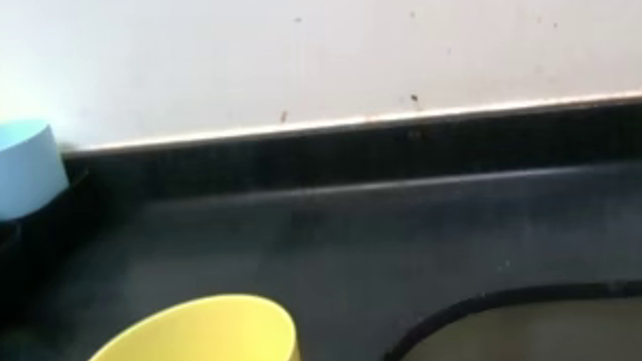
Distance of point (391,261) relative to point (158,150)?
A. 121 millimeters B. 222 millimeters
B
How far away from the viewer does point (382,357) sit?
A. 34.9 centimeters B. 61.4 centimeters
A
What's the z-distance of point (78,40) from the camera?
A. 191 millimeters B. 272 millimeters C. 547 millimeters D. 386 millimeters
C
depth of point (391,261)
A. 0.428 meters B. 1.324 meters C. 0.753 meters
A
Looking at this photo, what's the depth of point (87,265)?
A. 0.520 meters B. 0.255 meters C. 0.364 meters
A
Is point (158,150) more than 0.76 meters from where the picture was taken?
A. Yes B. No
B
